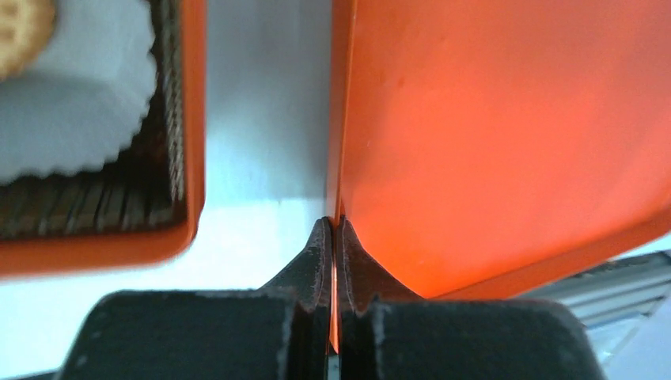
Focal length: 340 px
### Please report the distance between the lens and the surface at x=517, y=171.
20.6 centimetres

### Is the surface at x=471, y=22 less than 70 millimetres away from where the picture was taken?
no

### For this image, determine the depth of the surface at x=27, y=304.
14.4 centimetres

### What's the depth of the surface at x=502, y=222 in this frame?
22.7 centimetres

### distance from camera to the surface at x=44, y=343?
15.6 centimetres

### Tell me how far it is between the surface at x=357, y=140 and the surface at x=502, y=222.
13.4 centimetres

